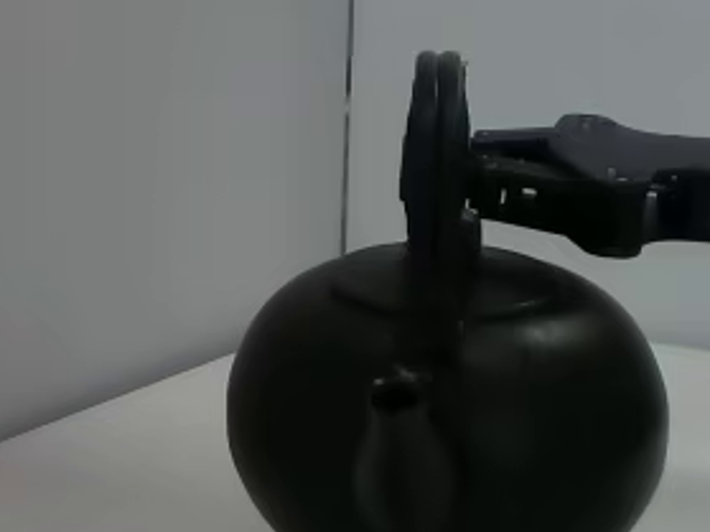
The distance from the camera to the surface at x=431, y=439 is 0.418 m.
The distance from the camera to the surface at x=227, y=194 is 0.876 m.
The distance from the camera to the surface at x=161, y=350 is 0.832 m.
